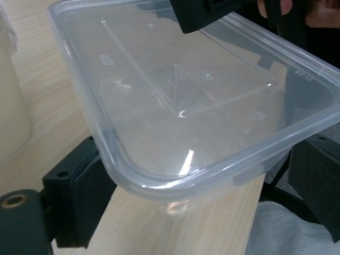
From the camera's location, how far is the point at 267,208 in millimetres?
300

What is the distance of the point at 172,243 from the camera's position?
165mm

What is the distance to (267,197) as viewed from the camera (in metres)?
0.371

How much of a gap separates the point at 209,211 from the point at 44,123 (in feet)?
0.554

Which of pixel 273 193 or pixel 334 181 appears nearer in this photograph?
pixel 334 181

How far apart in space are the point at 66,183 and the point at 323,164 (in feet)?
0.270

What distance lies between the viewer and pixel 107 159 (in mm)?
79

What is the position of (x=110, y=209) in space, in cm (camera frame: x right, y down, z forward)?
(-4.4, 6.2, 17.6)

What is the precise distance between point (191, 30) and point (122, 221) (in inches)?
5.57

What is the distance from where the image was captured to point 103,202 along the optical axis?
85mm

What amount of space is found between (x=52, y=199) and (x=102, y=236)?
0.111m

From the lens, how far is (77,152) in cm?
7.8

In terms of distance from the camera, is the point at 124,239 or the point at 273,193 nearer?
the point at 124,239

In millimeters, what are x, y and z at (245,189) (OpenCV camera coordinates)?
(68, 56, 203)

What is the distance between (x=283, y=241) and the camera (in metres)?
0.254

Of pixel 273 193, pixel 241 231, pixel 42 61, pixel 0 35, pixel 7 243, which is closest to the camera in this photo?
pixel 7 243

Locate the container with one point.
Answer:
(194,105)

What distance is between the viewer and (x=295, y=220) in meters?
0.282
